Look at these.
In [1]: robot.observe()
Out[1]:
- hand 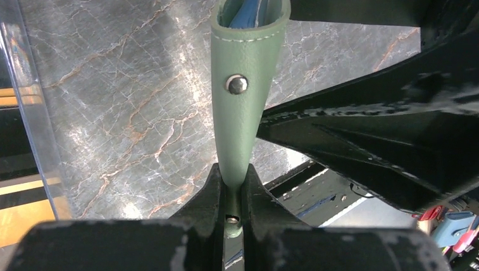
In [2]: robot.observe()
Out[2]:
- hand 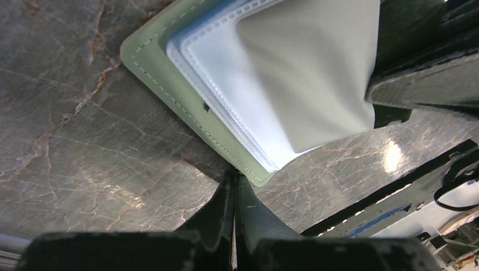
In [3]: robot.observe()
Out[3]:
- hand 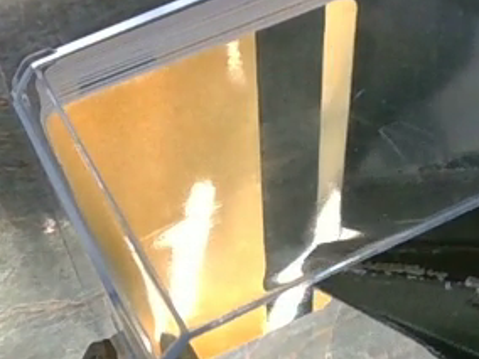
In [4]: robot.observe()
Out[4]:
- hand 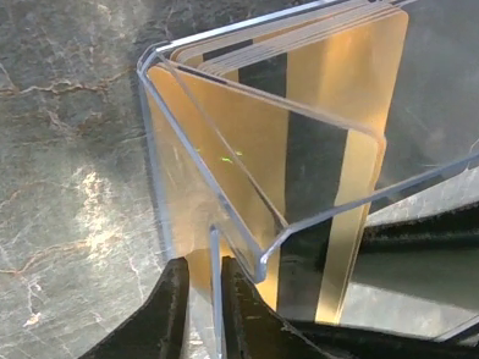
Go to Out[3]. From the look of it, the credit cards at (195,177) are 5.5 inches from the camera.
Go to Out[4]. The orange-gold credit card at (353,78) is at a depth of 6.1 inches.
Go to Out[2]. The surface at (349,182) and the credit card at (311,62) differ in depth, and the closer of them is the credit card at (311,62).
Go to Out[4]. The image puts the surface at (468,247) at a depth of 4.3 inches.
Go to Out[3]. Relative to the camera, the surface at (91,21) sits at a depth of 4.8 inches.
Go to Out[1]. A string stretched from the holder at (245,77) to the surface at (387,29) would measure 12.9 inches.
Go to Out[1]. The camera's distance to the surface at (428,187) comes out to 3.8 inches.
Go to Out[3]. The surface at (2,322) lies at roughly 6.1 inches from the camera.
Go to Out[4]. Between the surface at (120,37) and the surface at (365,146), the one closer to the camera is the surface at (120,37).
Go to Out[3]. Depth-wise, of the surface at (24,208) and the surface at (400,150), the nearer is the surface at (24,208).
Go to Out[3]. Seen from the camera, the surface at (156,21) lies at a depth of 5.0 inches.
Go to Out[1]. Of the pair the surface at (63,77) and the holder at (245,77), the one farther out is the surface at (63,77).
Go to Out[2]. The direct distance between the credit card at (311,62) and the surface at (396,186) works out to 9.5 inches.
